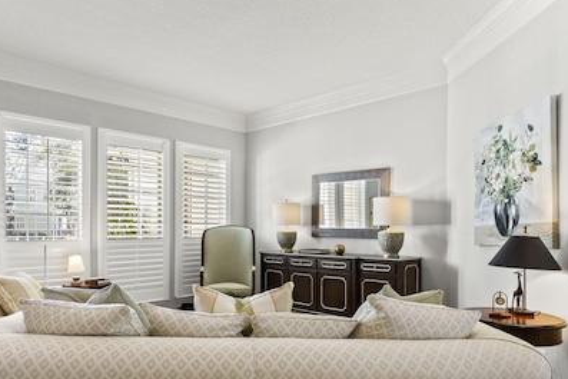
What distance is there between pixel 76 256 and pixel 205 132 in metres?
2.61

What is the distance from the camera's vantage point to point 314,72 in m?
4.84

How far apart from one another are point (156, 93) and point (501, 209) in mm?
4098

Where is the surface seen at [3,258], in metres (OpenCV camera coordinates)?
(-2.80, 0.68, 3.96)

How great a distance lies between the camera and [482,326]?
2.15 m

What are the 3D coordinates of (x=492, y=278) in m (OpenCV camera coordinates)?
(1.75, 0.76, 3.63)

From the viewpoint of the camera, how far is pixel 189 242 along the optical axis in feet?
18.7

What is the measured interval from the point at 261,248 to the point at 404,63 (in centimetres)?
317

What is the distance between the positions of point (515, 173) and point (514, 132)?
12.6 inches

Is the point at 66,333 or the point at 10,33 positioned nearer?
the point at 66,333

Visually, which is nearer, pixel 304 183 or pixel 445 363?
pixel 445 363

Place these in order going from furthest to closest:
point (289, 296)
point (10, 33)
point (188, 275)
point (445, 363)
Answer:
point (188, 275) → point (10, 33) → point (289, 296) → point (445, 363)

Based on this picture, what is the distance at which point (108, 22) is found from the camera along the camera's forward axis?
11.7 feet

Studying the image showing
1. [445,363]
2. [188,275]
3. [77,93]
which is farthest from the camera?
[188,275]

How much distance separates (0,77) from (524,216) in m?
4.86

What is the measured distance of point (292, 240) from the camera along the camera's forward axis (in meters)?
5.55

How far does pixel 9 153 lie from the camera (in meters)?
4.13

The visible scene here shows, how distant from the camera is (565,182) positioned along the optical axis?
9.45 feet

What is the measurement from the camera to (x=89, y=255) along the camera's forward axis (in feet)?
15.1

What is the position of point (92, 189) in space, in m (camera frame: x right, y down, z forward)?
(-2.21, 0.01, 4.71)

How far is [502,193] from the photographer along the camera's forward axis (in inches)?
135

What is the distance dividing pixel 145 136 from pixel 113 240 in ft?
4.53
